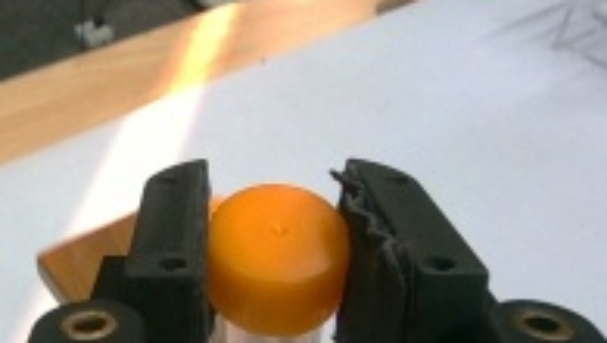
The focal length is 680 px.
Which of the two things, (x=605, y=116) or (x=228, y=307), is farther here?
(x=605, y=116)

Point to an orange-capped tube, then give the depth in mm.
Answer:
(269, 338), 89 mm

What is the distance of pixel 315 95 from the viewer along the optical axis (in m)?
0.393

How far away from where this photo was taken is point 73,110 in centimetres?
39.3

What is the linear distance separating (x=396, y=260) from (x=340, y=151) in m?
0.280

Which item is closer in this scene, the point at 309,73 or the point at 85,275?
the point at 85,275

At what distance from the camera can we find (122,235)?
0.182m

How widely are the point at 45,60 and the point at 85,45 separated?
0.346 ft

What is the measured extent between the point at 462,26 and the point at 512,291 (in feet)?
0.735

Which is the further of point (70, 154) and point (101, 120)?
point (101, 120)

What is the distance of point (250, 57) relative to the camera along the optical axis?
1.495 feet

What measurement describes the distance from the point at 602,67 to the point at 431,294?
41.1 cm

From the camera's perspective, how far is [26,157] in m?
0.328

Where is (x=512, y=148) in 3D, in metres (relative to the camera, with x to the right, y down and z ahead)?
(0.108, -0.012, 0.374)

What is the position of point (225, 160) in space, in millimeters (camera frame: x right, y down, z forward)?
(-40, -5, 342)

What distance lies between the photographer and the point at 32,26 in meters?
1.600

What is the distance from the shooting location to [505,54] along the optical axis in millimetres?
445

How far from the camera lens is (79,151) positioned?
33.5 cm
